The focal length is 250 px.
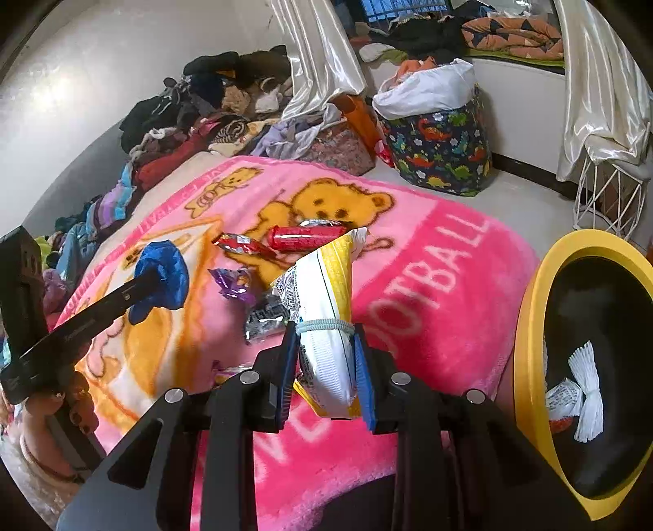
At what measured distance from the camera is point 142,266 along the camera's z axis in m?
0.177

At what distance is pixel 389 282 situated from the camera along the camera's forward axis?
9.16 inches

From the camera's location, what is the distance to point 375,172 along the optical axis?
137.5cm

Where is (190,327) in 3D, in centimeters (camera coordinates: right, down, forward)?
(-15.4, 6.9, 25.3)

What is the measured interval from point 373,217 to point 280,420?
0.891 ft

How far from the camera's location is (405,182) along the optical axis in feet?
3.993

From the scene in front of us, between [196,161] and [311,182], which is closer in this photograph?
[311,182]

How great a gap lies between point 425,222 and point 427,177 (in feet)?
3.105

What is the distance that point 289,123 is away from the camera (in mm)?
1242

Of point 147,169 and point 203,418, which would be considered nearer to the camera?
point 203,418

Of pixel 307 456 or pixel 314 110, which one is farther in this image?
pixel 314 110

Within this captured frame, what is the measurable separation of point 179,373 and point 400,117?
3.580 feet

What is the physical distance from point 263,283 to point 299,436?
170 mm

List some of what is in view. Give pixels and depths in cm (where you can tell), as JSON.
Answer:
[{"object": "yellow-and-white snack bag", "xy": [327, 294], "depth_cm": 11.7}, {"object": "pale elastic band", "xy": [325, 326]}]

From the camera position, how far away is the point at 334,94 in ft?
4.218

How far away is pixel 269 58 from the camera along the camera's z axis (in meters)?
1.297

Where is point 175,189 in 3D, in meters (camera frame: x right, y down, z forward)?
(-0.599, -0.314, 0.843)

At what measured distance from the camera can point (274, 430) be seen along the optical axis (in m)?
0.064
